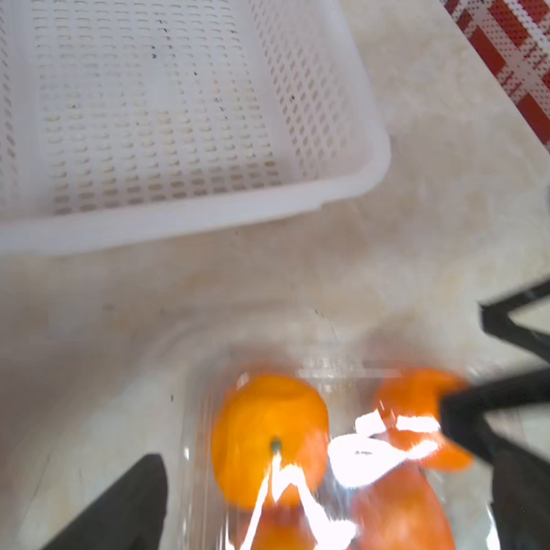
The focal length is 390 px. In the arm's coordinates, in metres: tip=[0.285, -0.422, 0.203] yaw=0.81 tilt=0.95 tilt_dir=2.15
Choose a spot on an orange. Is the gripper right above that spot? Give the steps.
Orange: at (270, 427)
Spot straight below the gripper: (252, 463)
Error right in the picture ≈ 0.008 m
Error up in the picture ≈ 0.017 m
Picture right, in the arm's axes = (cos(yaw), sin(yaw)) = (cos(0.81), sin(0.81)) = (0.689, 0.724)
Picture up, in the arm's axes = (-sin(yaw), cos(yaw)) = (-0.724, 0.689)
Move = error right × picture right + error up × picture up = 0.008 × (0.689, 0.724) + 0.017 × (-0.724, 0.689) = (-0.007, 0.018) m
Goal = tip + move = (0.285, -0.422) + (-0.007, 0.018) = (0.278, -0.404) m
Distance to move = √((-0.007)² + 0.018²) = 0.019 m
Lined up (within 0.02 m)? 0.019 < 0.02, so yes
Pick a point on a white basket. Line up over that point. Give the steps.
White basket: at (110, 79)
Spot straight below the gripper: (252, 463)
Error right in the picture ≈ -0.135 m
Error up in the picture ≈ 0.269 m
Picture right, in the arm's axes = (cos(yaw), sin(yaw)) = (cos(0.81), sin(0.81)) = (0.689, 0.724)
Picture up, in the arm's axes = (-sin(yaw), cos(yaw)) = (-0.724, 0.689)
Move = error right × picture right + error up × picture up = -0.135 × (0.689, 0.724) + 0.269 × (-0.724, 0.689) = (-0.288, 0.088) m
Goal = tip + move = (0.285, -0.422) + (-0.288, 0.088) = (-0.003, -0.334) m
Distance to move = √((-0.288)² + 0.088²) = 0.301 m
Lined up to begin with (within 0.02 m)? 0.301 ≥ 0.02, so no
